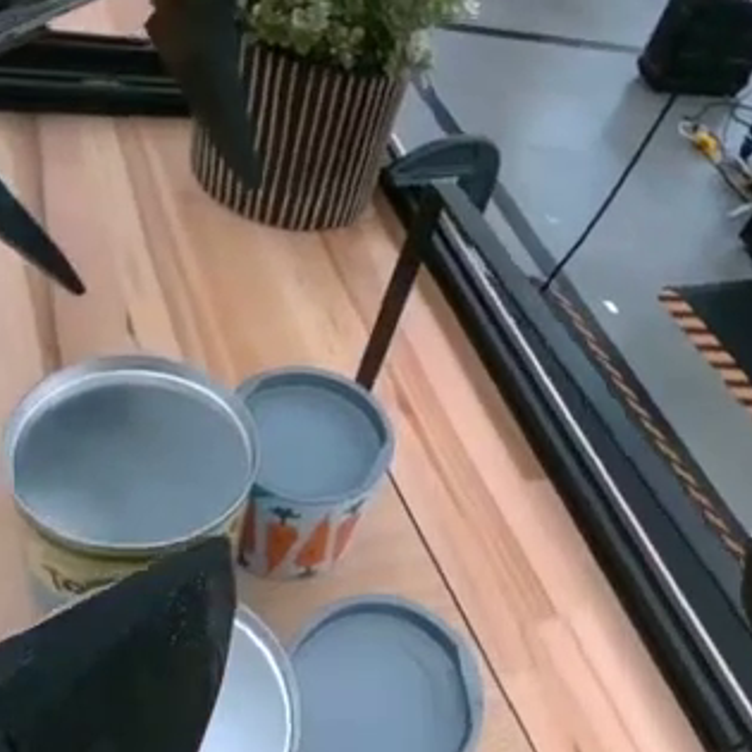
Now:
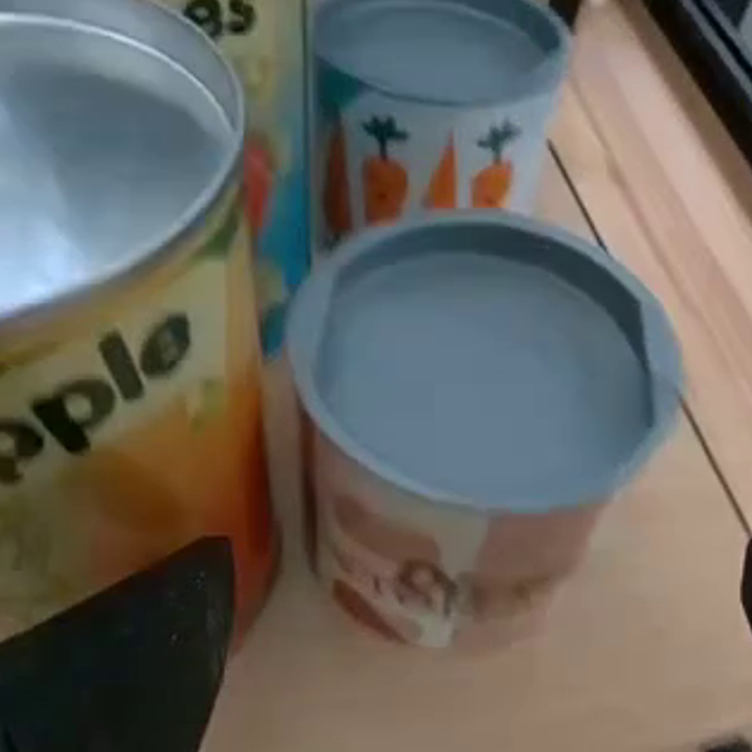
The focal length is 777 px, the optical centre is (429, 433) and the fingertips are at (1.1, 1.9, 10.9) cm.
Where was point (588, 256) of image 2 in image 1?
[423, 616]
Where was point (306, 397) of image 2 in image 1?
out of view
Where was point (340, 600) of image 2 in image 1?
out of view
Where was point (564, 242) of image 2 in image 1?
[402, 604]
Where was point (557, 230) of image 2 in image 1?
[396, 594]
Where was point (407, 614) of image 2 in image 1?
out of view
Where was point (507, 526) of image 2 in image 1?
out of view
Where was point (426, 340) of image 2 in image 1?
[336, 683]
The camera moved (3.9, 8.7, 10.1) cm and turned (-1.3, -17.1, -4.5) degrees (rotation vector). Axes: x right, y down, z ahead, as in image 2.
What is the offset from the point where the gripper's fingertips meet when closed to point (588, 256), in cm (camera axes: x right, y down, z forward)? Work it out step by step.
Match in image 1: (423, 616)
Lens distortion: small
Without the rotation = (423, 616) rotated by (1.3, 17.1, 4.5) degrees = (646, 613)
Shift in y = 613 − 256 = 357 px
Pixels from centre = 613 − 433 = 180 px
Depth = (focal length × move down − pixels from centre × move ahead) / shift = (777 × 8.7 − 180 × 10.1) / 357 = (6759.9 − 1818) / 357 = 4941.9 / 357 = 13.8 cm
Right of the camera = (x − centre x) × depth / focal length = (588 − 429) × 13.8 / 777 = 2.8 cm
Down from the camera = (y − centre y) × depth / focal length = (256 − 433) × 13.8 / 777 = -3.1 cm
From the fingertips = (right, down, depth) − fingertips = (2.8, -3.1, 13.8) − (1.1, 1.9, 10.9) = (1.7, -5.0, 2.9) cm
Is that point where the fingertips would close? no
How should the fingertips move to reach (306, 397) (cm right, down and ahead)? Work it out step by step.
Match in image 1: out of view, so can't triangulate
Estimated depth ≈ 11.6 cm
Right of the camera = (x − centre x) × depth / focal length = (306 − 429) × 11.6 / 777 = -1.8 cm
Down from the camera = (y − centre y) × depth / focal length = (397 − 433) × 11.6 / 777 = -0.5 cm
From the fingertips = (right, down, depth) − fingertips = (-1.8, -0.5, 11.6) − (1.1, 1.9, 10.9) = (-2.9, -2.4, 0.7) cm
Is that point where the fingertips would close? no
